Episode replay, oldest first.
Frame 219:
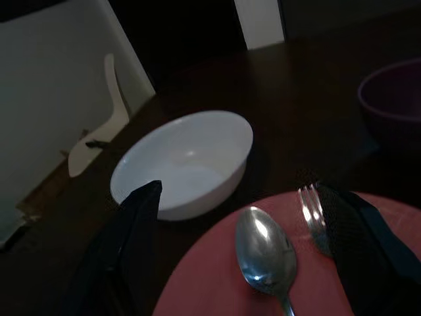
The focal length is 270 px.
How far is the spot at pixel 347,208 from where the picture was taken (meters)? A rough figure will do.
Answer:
0.08 meters
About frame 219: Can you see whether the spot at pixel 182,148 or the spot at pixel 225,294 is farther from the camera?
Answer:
the spot at pixel 182,148
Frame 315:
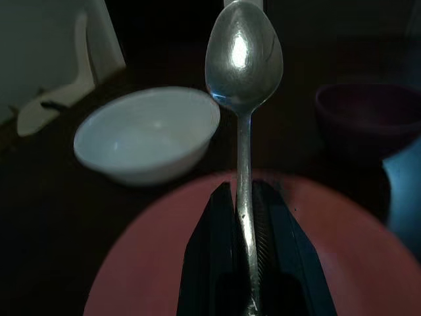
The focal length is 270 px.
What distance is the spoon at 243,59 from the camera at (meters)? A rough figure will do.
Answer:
0.12 meters
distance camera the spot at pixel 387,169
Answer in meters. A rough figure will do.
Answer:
0.25 meters
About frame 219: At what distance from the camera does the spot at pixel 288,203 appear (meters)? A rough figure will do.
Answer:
0.20 meters
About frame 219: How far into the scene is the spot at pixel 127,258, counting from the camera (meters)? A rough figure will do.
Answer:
0.07 meters
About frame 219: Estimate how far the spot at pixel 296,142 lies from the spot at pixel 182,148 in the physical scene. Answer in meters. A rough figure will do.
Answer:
0.13 meters
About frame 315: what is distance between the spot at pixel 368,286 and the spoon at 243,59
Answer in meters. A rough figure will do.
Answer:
0.15 meters
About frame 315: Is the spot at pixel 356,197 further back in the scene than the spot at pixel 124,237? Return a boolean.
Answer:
true
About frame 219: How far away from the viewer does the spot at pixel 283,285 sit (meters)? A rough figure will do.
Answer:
0.16 meters
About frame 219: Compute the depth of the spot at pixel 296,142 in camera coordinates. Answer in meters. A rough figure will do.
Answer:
0.29 meters
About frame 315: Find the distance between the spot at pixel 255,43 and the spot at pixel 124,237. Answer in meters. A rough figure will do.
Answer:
0.15 meters
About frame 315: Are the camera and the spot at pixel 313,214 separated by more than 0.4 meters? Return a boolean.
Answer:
false
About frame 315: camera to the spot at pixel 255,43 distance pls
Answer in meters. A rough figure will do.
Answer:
0.12 meters
